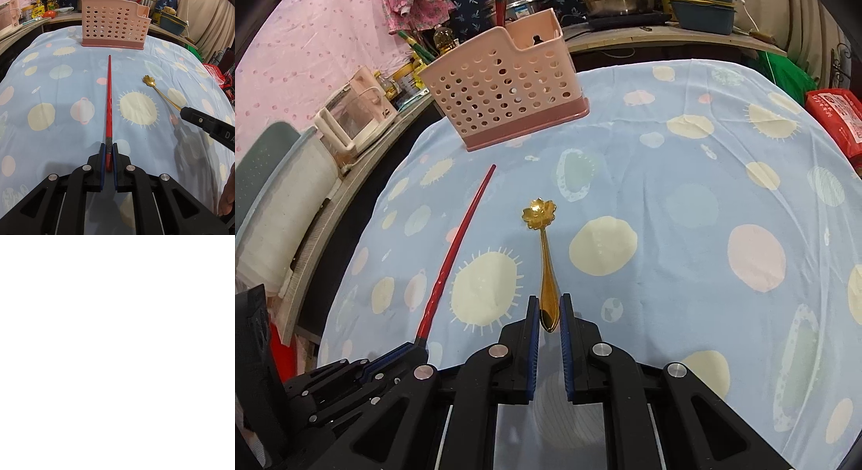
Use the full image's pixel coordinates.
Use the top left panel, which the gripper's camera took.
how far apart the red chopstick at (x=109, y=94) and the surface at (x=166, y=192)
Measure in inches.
5.9 in.
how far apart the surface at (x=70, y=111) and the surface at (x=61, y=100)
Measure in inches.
1.0 in.
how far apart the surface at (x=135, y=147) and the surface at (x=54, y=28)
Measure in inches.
34.6 in.
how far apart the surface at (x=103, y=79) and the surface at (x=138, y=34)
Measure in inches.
7.7 in.
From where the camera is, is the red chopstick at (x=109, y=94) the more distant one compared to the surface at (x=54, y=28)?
No.
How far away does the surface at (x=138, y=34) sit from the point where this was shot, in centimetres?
24.3 cm.
